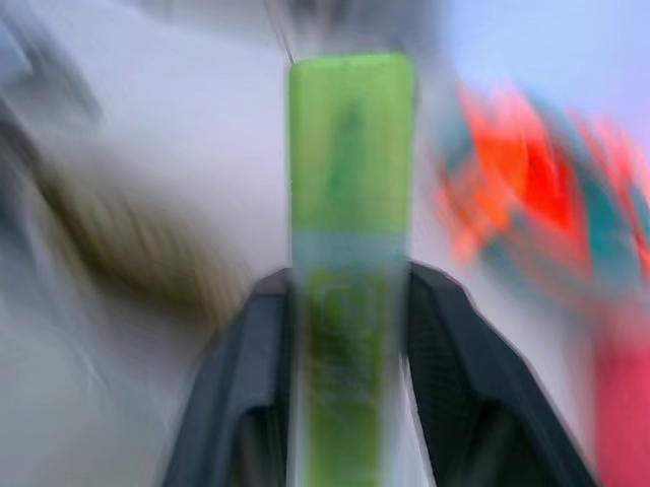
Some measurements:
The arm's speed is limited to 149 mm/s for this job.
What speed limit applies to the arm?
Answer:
149 mm/s
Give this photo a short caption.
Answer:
Green object in a gripper, blurred background
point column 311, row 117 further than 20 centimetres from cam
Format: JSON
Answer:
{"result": false}
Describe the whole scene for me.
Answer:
A long green object with a solid-coloured end and a paler band stands upright between two dark gripper fingers. The background is very blurry and mostly pale, with a brownish shape on the left and a bright orange, red and teal shape on the right. A pinkish-red patch shows at the lower right edge.
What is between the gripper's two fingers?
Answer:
A long, narrow green object is between the two fingers.
